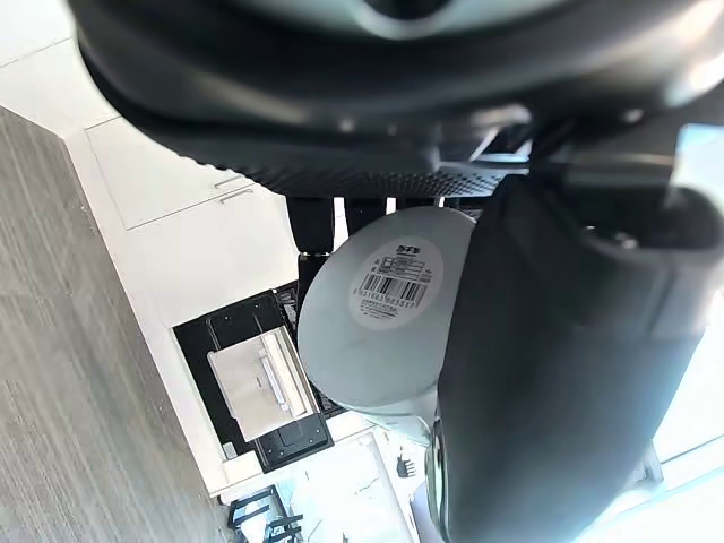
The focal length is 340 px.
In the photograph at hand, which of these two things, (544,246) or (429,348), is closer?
(544,246)

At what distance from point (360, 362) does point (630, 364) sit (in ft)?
0.202

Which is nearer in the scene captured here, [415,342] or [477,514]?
[477,514]

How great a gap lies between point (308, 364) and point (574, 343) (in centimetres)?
7.6

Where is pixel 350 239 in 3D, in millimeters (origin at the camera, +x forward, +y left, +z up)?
(117, 10, 18)

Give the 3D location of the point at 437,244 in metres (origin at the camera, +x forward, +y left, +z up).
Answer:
(0.095, -0.016, 0.013)

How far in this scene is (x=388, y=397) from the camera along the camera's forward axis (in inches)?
3.20

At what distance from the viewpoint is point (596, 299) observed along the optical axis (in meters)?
0.039

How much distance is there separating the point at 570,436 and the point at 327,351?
2.58 inches

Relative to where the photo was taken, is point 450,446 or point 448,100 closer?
point 448,100

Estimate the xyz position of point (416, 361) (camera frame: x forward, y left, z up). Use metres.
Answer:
(0.081, -0.009, -0.017)

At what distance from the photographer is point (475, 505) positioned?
0.199ft

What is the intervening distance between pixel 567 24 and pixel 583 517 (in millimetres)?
68

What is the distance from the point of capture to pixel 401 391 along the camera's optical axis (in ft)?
0.264

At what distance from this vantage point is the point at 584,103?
0.137ft

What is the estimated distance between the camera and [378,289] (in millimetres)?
98

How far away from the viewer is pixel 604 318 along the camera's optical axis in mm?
39

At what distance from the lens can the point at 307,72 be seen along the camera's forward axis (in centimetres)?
4.1

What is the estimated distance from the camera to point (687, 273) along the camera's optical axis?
36mm

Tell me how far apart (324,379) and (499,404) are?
0.179 feet

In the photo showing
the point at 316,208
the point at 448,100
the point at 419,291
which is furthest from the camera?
the point at 316,208

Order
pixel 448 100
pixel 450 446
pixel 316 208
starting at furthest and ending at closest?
pixel 316 208 > pixel 450 446 > pixel 448 100

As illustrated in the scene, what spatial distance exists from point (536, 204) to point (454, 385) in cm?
3.6
